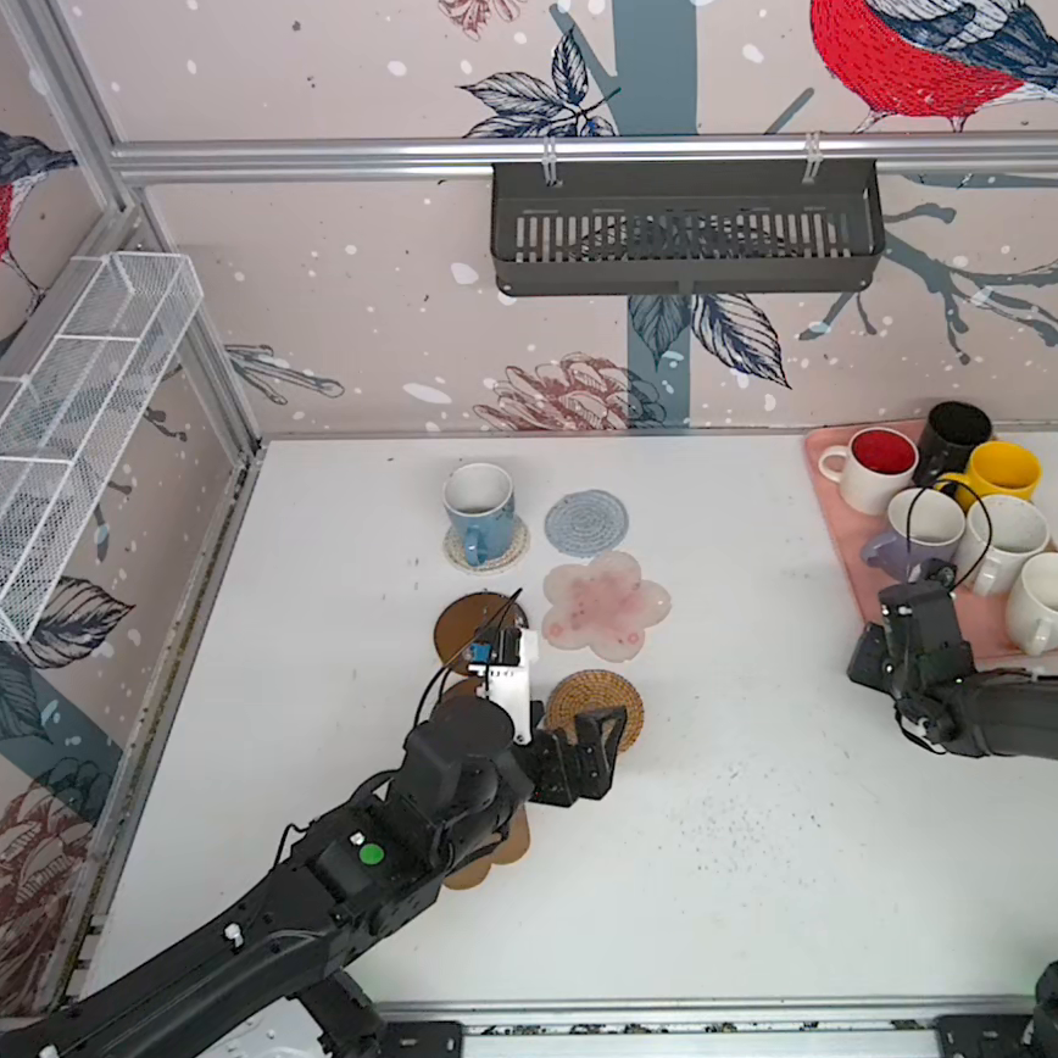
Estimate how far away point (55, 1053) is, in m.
0.440
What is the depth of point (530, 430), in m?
1.270
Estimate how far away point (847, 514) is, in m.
1.122
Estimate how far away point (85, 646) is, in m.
0.928
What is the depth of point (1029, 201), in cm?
102.1
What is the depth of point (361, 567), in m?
1.094
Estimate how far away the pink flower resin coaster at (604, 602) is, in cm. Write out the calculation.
Physical span ≈ 14.8 cm
Edges: (544, 587), (663, 617)
Span in pixels = √((663 - 544)² + (617 - 587)²) = 123 px
Focal length ≈ 890 px
Depth = focal length · physical span / span in pixels = 890 · 14.8 / 123 = 107.1 cm
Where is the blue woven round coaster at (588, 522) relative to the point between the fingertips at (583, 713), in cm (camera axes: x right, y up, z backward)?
-0.8, 16.7, -33.2
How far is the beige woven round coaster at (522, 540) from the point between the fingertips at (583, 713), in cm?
36.6
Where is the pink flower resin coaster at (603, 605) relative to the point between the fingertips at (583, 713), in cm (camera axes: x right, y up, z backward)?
1.3, 6.9, -25.8
